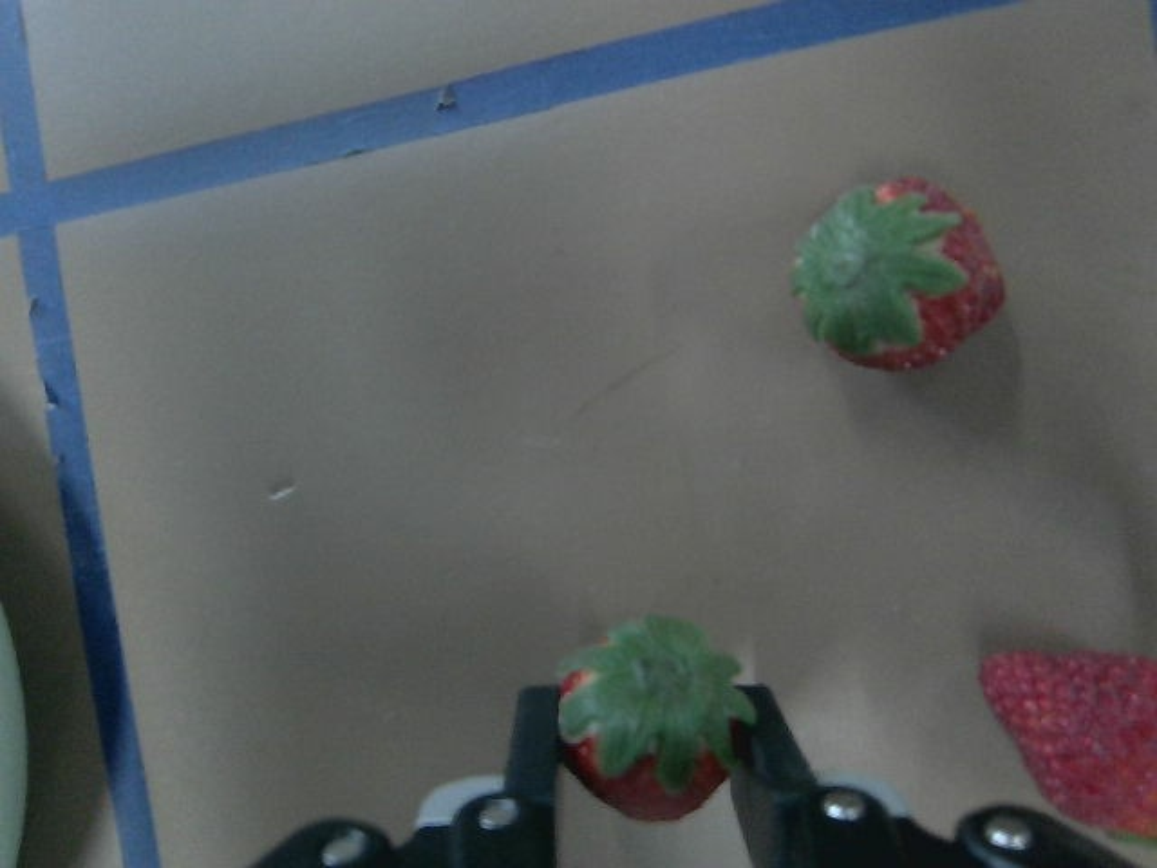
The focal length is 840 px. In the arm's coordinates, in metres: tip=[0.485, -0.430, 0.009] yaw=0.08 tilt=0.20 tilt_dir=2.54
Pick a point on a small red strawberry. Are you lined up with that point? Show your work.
Small red strawberry: at (1078, 713)
Spot straight below the gripper: (644, 739)
Offset right in the image ≈ 0.074 m
Offset up in the image ≈ 0.009 m
Image right, in the arm's axes = (cos(yaw), sin(yaw)) = (cos(0.08), sin(0.08)) = (0.997, 0.080)
Image up, in the arm's axes = (-sin(yaw), cos(yaw)) = (-0.080, 0.997)
Move = offset right · image right + offset up · image up = 0.074 · (0.997, 0.080) + 0.009 · (-0.080, 0.997) = (0.073, 0.015) m
Target = tip + move = (0.485, -0.430) + (0.073, 0.015) = (0.558, -0.415) m
Length of the move = √(0.073² + 0.015²) = 0.075 m
Lined up (within 0.02 m)? 0.075 ≥ 0.02, so no
